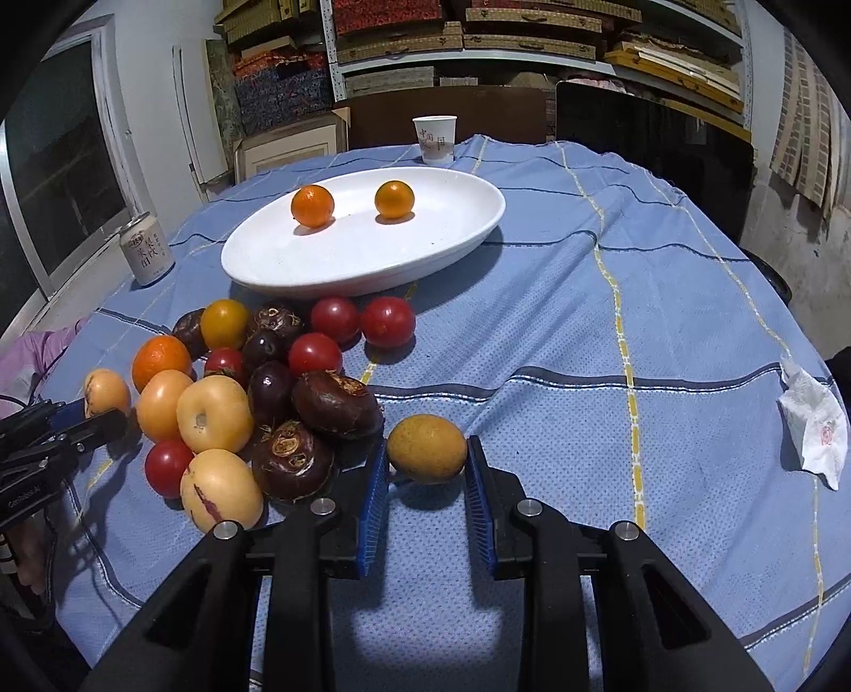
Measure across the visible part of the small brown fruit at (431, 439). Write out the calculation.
True size ≈ 2.4 cm
Edges: (412, 479), (442, 417)
Apparent size = √((442 − 412)² + (479 − 417)²) = 69 px
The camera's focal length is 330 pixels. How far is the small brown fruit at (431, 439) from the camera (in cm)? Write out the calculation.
Depth = focal length × true size / apparent size = 330 × 2.4 / 69 = 11.5 cm
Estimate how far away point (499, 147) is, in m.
0.540
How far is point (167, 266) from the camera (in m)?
0.321
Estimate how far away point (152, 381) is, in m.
0.133
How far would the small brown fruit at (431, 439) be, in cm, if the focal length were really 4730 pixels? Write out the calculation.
Depth = focal length × true size / apparent size = 4730 × 2.4 / 69 = 164.5 cm
